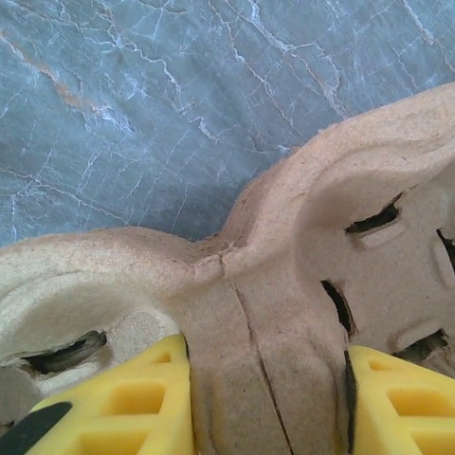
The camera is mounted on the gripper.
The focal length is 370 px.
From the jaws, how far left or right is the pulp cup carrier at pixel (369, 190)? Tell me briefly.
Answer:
Should be 0.9 in to the right.
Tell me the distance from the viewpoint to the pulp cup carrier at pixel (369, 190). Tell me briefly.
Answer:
Depth: 3.7 in.
